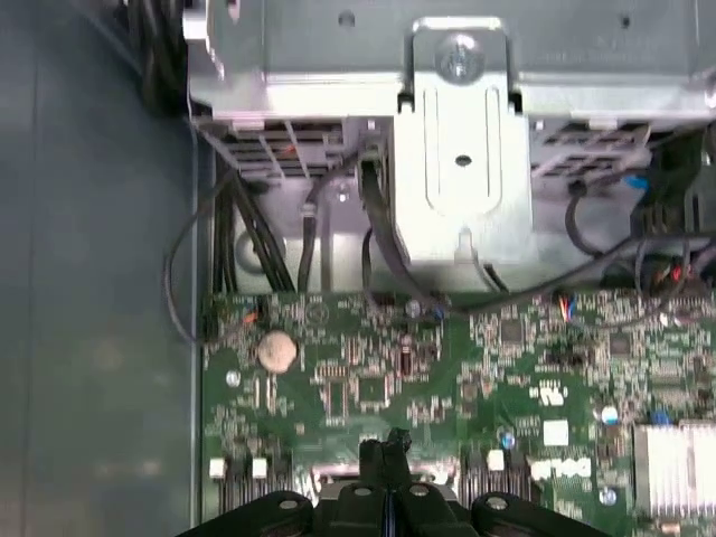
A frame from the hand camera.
Prompt: Compute the norm of the vector from point <540, 107> to point <531, 258>. Answer in cm. Roughly is fine.
Response: 11

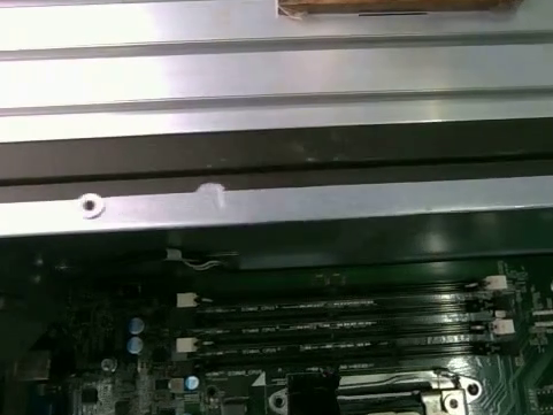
Prompt: Compute the norm of the vector from point <485, 259> to point <229, 359>. Answer in cm. Roughly is fine.
Response: 14

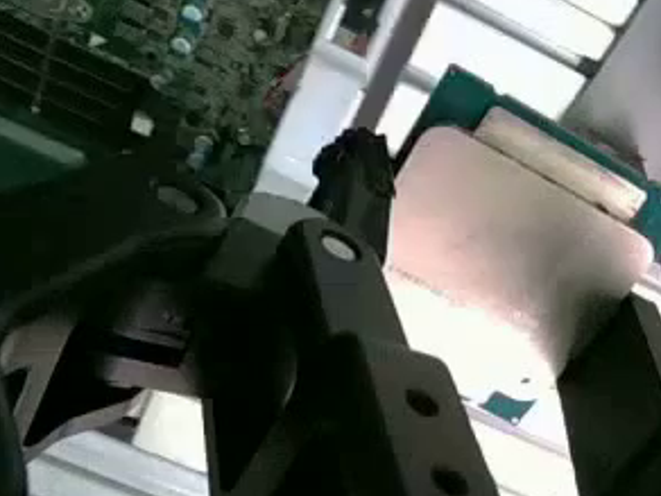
Prompt: Compute the norm of the vector from point <483, 281> to point <116, 170>. Answer in cm. Roughly is fine.
Response: 6

